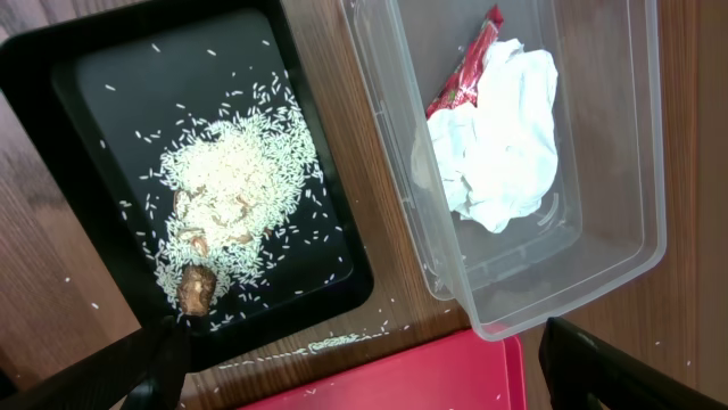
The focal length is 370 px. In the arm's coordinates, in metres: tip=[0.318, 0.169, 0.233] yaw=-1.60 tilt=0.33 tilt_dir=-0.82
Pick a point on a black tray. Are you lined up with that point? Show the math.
Black tray: pixel (89, 52)
Going straight down, the gripper lands at: (297, 184)
Gap right in the image ≈ -0.148 m
Gap up in the image ≈ 0.102 m
Image right, in the arm's axes = (cos(yaw), sin(yaw)) = (cos(-1.60), sin(-1.60)) = (-0.029, -1.000)
Image up, in the arm's axes = (-sin(yaw), cos(yaw)) = (1.000, -0.029)
Move = gap right * image right + gap up * image up = -0.148 * (-0.029, -1.000) + 0.102 * (1.000, -0.029) = (0.106, 0.145) m
New position = tip + move = (0.318, 0.169) + (0.106, 0.145) = (0.424, 0.314) m
Length of the move = sqrt(0.106^2 + 0.145^2) = 0.180 m
Lined up (within 0.02 m)? 0.180 >= 0.02, so no
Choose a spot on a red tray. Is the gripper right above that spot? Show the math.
Red tray: pixel (458, 374)
Going straight down, the gripper lands at: (297, 184)
Gap right in the image ≈ 0.175 m
Gap up in the image ≈ -0.226 m
Image right, in the arm's axes = (cos(yaw), sin(yaw)) = (cos(-1.60), sin(-1.60)) = (-0.029, -1.000)
Image up, in the arm's axes = (-sin(yaw), cos(yaw)) = (1.000, -0.029)
Move = gap right * image right + gap up * image up = 0.175 * (-0.029, -1.000) + (-0.226) * (1.000, -0.029) = (-0.231, -0.168) m
New position = tip + move = (0.318, 0.169) + (-0.231, -0.168) = (0.087, 0.001) m
Length of the move = sqrt((-0.231)^2 + (-0.168)^2) = 0.286 m
Lined up (within 0.02 m)? 0.286 >= 0.02, so no
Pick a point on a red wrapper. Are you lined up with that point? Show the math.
Red wrapper: pixel (458, 92)
Going straight down, the gripper lands at: (297, 184)
Gap right in the image ≈ 0.136 m
Gap up in the image ≈ 0.079 m
Image right, in the arm's axes = (cos(yaw), sin(yaw)) = (cos(-1.60), sin(-1.60)) = (-0.029, -1.000)
Image up, in the arm's axes = (-sin(yaw), cos(yaw)) = (1.000, -0.029)
Move = gap right * image right + gap up * image up = 0.136 * (-0.029, -1.000) + 0.079 * (1.000, -0.029) = (0.075, -0.138) m
New position = tip + move = (0.318, 0.169) + (0.075, -0.138) = (0.393, 0.031) m
Length of the move = sqrt(0.075^2 + (-0.138)^2) = 0.157 m
Lined up (within 0.02 m)? 0.157 >= 0.02, so no
